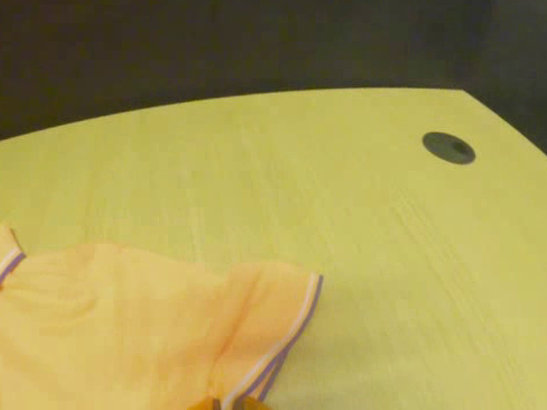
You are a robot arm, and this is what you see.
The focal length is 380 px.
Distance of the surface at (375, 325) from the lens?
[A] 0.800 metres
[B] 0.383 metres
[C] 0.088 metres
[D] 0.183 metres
[D]
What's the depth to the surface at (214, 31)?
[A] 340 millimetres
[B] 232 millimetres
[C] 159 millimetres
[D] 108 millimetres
[A]
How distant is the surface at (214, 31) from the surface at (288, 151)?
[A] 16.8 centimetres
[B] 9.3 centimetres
[A]
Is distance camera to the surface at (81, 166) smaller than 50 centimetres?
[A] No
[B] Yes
[B]
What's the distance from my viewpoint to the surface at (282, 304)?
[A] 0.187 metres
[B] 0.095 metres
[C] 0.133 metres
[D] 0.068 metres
[A]
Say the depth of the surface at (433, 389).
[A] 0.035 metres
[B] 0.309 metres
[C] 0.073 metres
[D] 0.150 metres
[D]
